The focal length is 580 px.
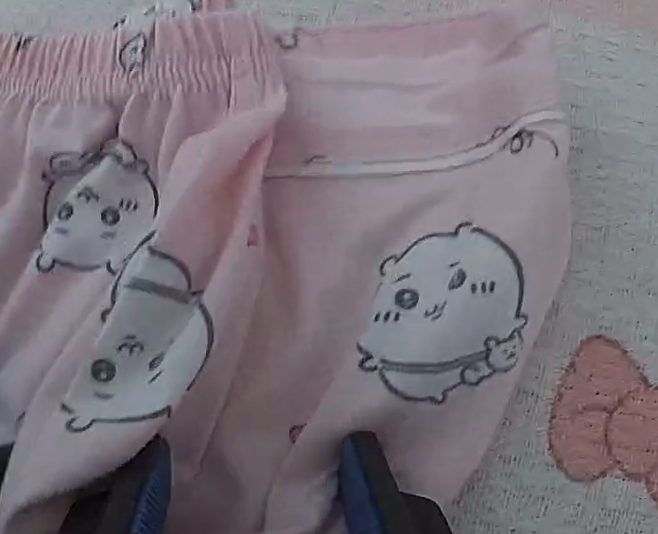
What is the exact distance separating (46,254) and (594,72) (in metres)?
0.158

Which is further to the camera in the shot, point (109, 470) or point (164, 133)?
point (164, 133)

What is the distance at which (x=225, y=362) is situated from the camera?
11.5 centimetres

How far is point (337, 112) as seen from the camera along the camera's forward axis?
14.3 cm

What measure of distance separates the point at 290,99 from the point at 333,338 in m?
0.063

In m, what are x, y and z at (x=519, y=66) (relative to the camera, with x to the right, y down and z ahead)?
(0.050, -0.052, 0.139)

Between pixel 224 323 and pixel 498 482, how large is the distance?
0.216 feet

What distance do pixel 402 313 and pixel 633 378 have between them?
2.20 inches

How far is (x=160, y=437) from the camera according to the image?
0.347 feet

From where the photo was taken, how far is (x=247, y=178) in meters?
0.128

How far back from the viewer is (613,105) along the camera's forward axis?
0.144 meters

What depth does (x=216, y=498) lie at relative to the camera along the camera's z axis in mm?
114

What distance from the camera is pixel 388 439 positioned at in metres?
0.114

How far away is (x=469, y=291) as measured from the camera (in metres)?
0.119

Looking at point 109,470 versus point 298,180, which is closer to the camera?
point 109,470

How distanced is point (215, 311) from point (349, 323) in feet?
0.096

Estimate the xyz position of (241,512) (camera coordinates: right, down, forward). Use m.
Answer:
(-0.017, 0.051, 0.113)

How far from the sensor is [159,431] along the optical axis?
10.7 centimetres

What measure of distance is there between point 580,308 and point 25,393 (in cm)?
13.4

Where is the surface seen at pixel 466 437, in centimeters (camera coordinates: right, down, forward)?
(2.9, 3.4, 11.4)
